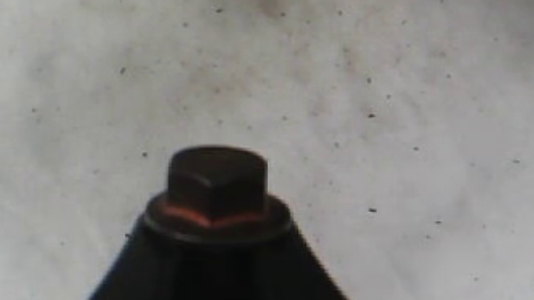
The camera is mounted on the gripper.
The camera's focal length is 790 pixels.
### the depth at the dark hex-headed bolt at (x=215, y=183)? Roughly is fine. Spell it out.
Ten centimetres

